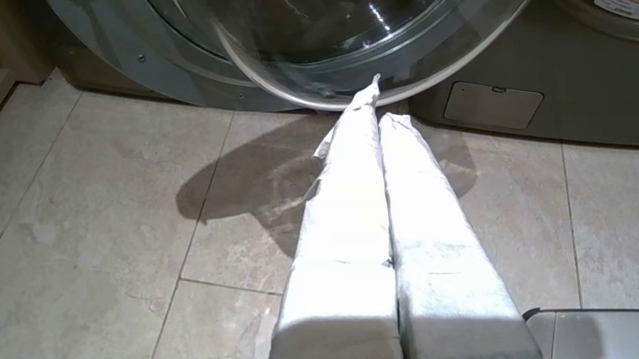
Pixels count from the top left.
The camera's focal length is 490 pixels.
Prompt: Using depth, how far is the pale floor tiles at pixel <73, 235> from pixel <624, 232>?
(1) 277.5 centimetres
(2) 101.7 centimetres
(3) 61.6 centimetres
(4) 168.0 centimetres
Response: (2)

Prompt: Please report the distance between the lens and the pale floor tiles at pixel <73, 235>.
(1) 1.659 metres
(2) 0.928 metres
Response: (2)

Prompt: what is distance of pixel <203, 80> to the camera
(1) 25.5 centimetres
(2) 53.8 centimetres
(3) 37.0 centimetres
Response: (2)

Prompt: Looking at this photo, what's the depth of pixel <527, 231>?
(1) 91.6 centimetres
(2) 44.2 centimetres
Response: (1)

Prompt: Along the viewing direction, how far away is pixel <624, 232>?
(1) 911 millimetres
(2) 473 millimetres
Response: (1)

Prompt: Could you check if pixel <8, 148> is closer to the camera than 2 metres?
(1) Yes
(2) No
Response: (1)

